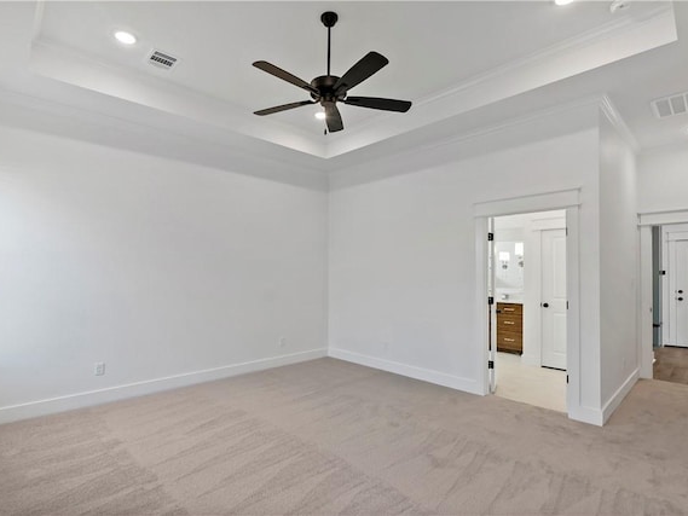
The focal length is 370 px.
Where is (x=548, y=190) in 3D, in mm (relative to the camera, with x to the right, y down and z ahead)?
(2051, -681, 3840)

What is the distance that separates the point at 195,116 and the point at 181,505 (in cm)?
356

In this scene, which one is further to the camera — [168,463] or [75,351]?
[75,351]

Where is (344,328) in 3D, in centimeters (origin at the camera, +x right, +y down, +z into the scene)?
(-1, 111, 591)

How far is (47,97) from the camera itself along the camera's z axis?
346 cm

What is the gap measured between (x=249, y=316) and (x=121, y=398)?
1.75m

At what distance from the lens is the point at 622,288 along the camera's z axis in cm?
432

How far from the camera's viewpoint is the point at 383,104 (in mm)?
2929

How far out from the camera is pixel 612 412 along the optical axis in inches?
150

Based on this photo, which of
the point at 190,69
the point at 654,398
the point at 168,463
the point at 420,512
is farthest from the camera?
the point at 654,398

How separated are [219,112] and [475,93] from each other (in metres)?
2.75

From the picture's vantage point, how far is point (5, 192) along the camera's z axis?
333 cm

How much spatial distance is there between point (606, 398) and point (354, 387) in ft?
8.29

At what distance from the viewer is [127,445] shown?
2915 mm

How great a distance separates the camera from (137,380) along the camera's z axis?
13.4ft

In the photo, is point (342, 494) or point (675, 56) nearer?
point (342, 494)

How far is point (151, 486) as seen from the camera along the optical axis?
240 centimetres

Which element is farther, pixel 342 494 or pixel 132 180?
pixel 132 180

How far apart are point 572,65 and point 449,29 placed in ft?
3.62

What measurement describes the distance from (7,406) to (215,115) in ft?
11.4

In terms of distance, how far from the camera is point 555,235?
555cm

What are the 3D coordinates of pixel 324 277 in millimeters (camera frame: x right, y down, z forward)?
(-324, 318, 6117)

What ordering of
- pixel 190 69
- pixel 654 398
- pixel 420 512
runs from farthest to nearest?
pixel 654 398, pixel 190 69, pixel 420 512
